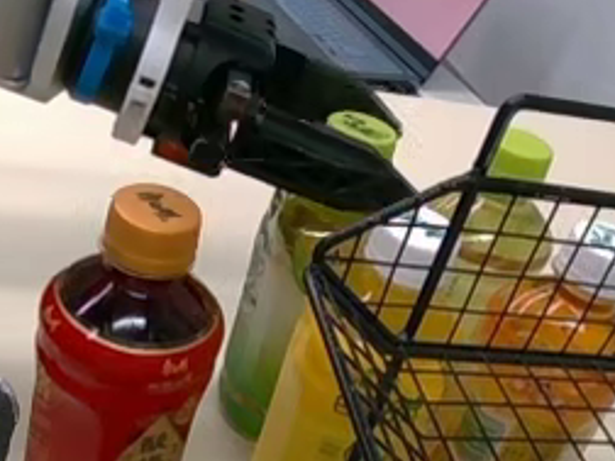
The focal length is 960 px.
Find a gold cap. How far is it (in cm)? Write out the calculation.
Pixel: (154, 223)
Edge pixels: (106, 230), (198, 230)
Apparent size = 198 − 106 = 92 px
Real size ≈ 3.0 cm
Depth = focal length × real size ÷ apparent size = 960 × 3.0 ÷ 92 = 31.3 cm
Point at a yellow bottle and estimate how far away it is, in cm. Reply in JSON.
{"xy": [306, 435], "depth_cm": 36.1}
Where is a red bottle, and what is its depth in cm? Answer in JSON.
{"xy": [128, 325], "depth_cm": 31.5}
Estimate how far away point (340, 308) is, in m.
0.276
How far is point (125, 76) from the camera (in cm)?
34.3
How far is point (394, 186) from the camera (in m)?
0.366
